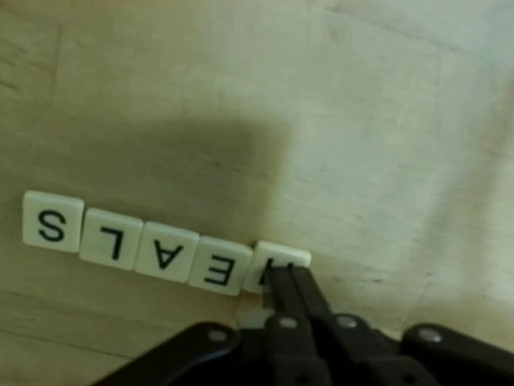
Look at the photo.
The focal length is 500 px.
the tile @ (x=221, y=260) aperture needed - 0.02 meters
